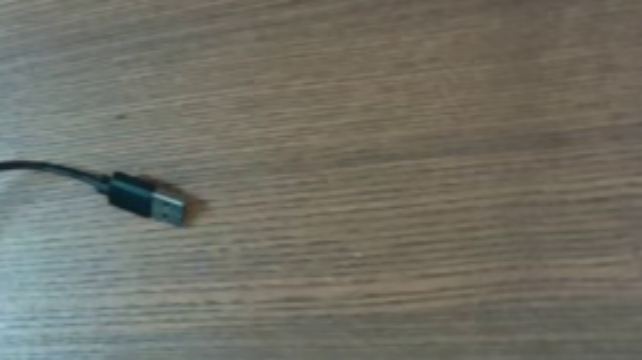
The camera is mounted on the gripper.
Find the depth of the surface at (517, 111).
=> Close to 27.0 cm.
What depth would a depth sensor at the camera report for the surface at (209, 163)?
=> Depth: 27.7 cm.
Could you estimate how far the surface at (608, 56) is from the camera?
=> It's roughly 27.0 cm from the lens.
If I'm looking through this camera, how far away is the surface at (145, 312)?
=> Looks like 27.0 cm.
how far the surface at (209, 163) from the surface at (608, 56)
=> About 13.8 cm apart.
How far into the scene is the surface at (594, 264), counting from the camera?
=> That's 25.9 cm.
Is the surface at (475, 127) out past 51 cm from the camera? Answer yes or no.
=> no
